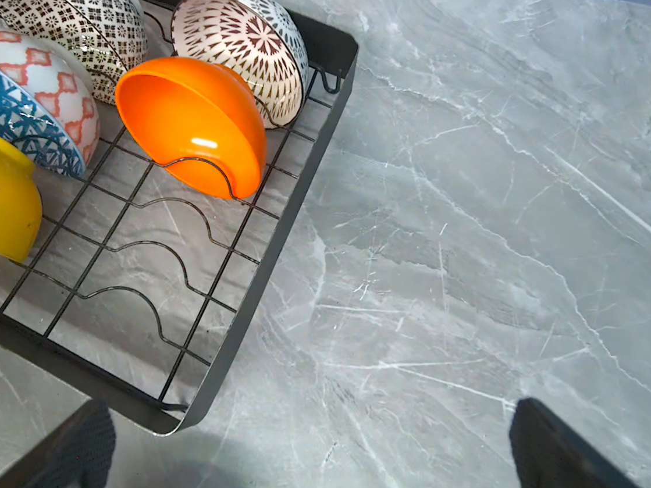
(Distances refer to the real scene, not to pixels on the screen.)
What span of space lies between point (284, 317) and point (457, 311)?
0.446ft

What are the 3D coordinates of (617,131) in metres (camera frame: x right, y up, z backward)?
(0.279, 0.102, -0.369)

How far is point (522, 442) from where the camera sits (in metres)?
0.101

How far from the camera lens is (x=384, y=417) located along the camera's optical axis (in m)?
0.294

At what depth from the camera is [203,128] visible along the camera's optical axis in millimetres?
289

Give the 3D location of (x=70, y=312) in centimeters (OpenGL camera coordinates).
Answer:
(-19.5, -4.7, -30.3)

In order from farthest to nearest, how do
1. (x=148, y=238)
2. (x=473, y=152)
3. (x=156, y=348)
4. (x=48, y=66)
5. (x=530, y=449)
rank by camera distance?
(x=473, y=152)
(x=148, y=238)
(x=156, y=348)
(x=48, y=66)
(x=530, y=449)

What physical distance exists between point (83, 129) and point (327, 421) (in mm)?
259

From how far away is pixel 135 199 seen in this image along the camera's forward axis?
32.6cm

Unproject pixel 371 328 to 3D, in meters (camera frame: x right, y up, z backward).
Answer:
(0.035, -0.059, -0.310)

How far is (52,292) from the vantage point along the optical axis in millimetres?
306

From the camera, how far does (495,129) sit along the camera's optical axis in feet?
1.193

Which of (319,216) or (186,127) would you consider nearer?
(186,127)

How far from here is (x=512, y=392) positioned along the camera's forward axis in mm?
303

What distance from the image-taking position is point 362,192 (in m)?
0.339

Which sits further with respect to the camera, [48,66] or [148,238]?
[148,238]

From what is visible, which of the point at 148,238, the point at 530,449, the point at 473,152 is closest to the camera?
the point at 530,449

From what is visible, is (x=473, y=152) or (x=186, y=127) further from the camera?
(x=473, y=152)

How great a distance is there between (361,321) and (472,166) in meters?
0.166

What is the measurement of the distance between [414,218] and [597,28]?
30.0 cm

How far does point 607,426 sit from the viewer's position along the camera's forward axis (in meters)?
0.300

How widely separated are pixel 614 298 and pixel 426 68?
0.250 meters

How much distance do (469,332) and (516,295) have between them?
0.165 feet
